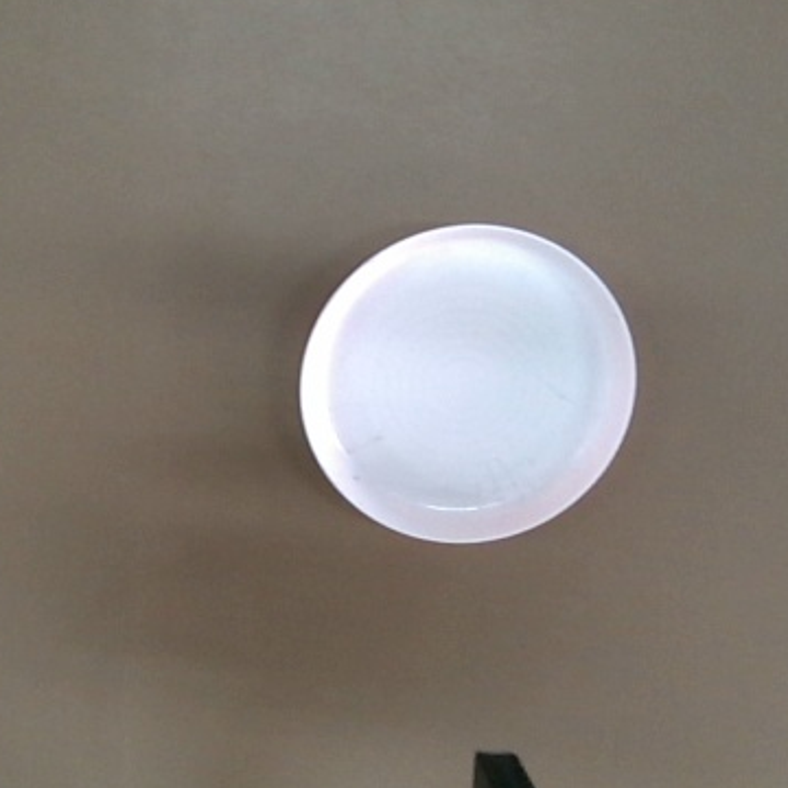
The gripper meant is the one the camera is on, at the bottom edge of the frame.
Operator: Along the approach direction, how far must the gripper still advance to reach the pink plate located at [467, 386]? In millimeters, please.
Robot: 336 mm
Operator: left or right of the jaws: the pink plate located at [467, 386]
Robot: Right
